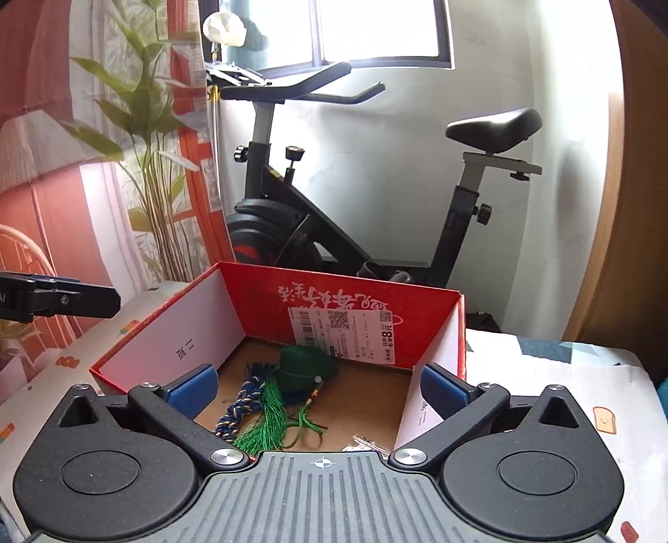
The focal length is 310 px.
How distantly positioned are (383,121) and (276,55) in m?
0.592

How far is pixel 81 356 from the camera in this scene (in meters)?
0.416

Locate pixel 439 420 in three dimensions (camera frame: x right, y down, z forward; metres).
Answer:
(0.082, 0.089, 0.192)

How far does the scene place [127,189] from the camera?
52.4 centimetres

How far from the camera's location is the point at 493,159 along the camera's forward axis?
0.591 m

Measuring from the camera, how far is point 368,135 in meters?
0.931

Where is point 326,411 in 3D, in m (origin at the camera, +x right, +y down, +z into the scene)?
(0.006, 0.131, 0.324)

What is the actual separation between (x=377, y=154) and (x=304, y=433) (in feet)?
2.979

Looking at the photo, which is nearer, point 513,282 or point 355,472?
point 355,472

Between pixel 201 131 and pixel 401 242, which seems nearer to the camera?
pixel 201 131

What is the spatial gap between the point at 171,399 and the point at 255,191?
0.858 metres

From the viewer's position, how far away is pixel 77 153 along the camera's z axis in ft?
1.281

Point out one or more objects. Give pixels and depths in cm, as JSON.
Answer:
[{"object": "green tassel", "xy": [267, 422], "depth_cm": 30.6}, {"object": "green soft pouch", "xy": [305, 368], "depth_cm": 33.5}, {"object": "black exercise bike", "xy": [334, 226], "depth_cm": 85.2}, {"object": "blue braided tassel", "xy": [238, 407], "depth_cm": 31.6}, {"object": "open red cardboard box", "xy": [259, 305], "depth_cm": 39.4}]

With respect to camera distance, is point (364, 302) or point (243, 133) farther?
point (243, 133)

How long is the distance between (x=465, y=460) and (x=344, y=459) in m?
0.027

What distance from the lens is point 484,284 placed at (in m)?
1.036

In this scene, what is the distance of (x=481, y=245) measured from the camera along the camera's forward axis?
3.185 ft

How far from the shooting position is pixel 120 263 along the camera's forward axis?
545 mm
